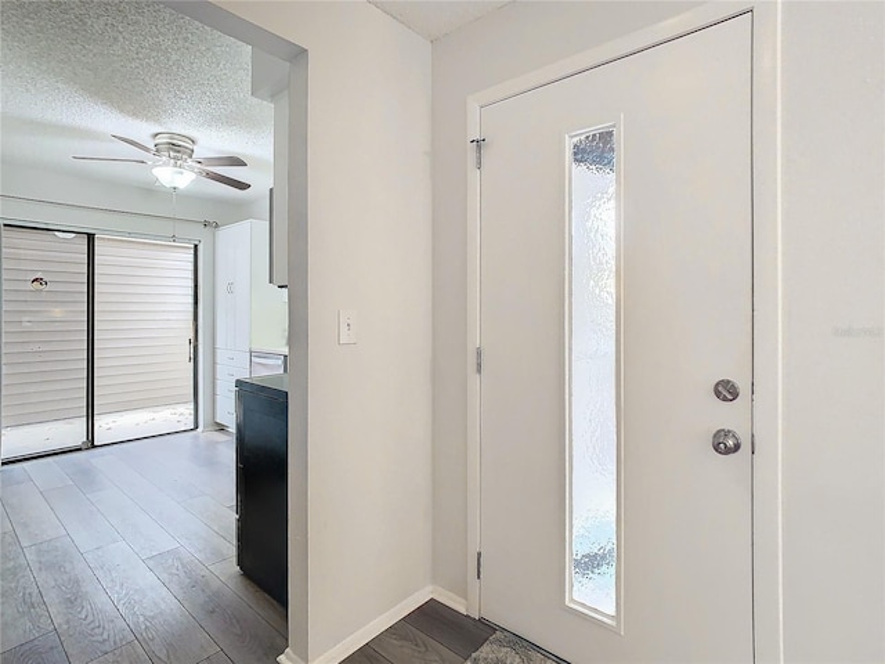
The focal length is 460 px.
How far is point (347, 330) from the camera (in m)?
1.74
